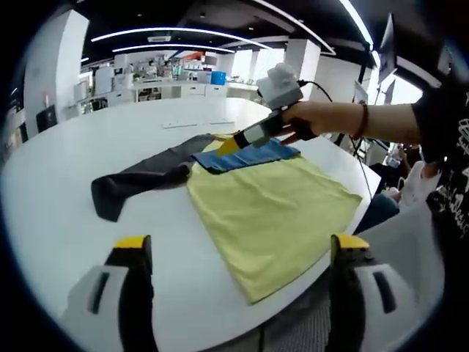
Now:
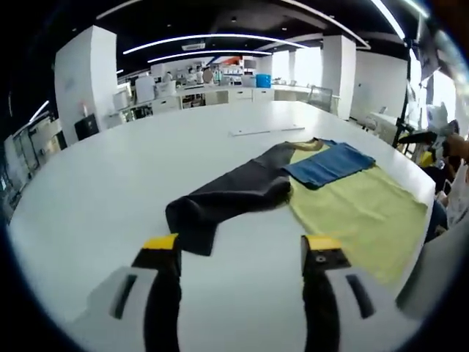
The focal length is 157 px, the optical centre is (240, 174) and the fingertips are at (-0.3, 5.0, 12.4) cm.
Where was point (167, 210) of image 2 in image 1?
[92, 185]
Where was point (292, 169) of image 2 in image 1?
[201, 156]
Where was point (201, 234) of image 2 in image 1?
[112, 205]
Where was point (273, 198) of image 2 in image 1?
[173, 179]
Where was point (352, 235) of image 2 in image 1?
[246, 216]
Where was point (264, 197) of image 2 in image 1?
[164, 177]
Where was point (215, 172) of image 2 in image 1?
[136, 158]
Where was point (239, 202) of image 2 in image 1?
[145, 181]
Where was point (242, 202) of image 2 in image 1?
[148, 181]
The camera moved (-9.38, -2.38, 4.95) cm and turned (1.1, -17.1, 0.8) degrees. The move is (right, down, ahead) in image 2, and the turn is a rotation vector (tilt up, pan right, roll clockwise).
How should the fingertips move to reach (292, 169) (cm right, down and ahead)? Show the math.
Match in image 1: (201, 156)
Lens distortion: too large to triangulate
Depth by eye ≈ 32.5 cm
Right of the camera ≈ 11.4 cm
Down from the camera ≈ -1.2 cm
Offset = (right, down, depth) − fingertips = (11.4, -1.2, 32.5) − (-0.3, 5.0, 12.4) = (11.7, -6.2, 20.1) cm
Would closing now pinch that exact spot? no
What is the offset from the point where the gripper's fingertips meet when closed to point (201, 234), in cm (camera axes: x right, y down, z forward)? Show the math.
Match in image 1: (112, 205)
Lens distortion: too large to triangulate
Depth by eye ≈ 20.3 cm
Right of the camera ≈ -5.4 cm
Down from the camera ≈ 8.4 cm
Offset = (right, down, depth) − fingertips = (-5.4, 8.4, 20.3) − (-0.3, 5.0, 12.4) = (-5.1, 3.4, 7.9) cm
Would closing now pinch that exact spot? no
